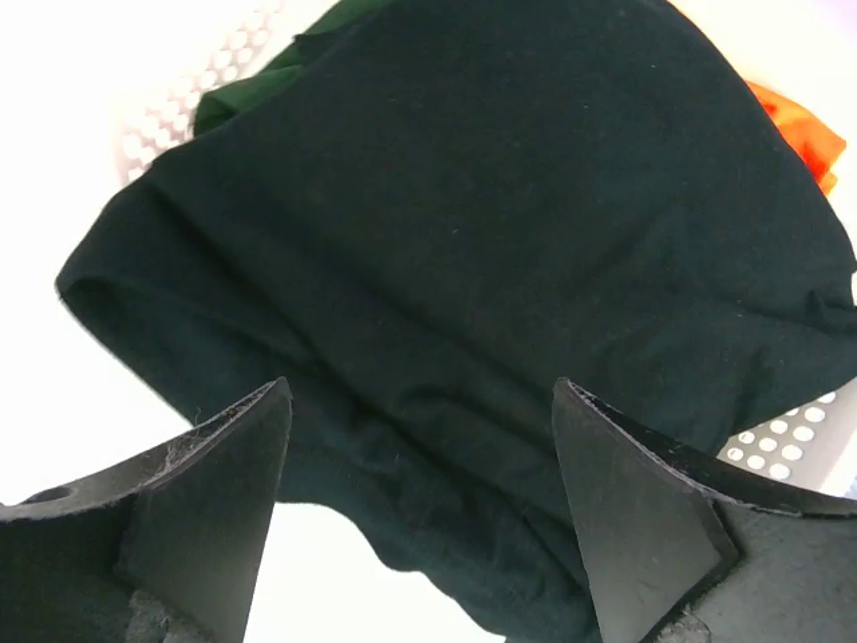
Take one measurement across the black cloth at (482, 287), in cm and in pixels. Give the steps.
Real size: about 24.7 cm
Edge pixels: (281, 495), (714, 49)
Size in the image = sqrt((714 - 281)^2 + (495 - 49)^2) = 622 px
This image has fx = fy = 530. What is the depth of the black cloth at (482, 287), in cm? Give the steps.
Distance = focal length * real size / size in the image = 530 * 24.7 / 622 = 21.0 cm
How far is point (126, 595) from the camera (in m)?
0.07
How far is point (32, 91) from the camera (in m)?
0.23
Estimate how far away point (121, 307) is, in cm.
16.0
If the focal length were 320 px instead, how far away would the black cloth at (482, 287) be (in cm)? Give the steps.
Distance = focal length * real size / size in the image = 320 * 24.7 / 622 = 12.7 cm
